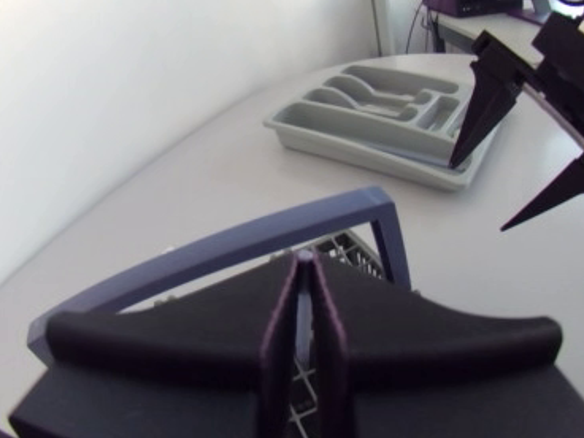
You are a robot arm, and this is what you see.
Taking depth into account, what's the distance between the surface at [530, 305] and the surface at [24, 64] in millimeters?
~803mm
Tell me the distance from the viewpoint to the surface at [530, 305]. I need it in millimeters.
~301mm
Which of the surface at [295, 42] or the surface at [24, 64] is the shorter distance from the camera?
the surface at [24, 64]
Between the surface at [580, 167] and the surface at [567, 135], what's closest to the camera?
the surface at [580, 167]
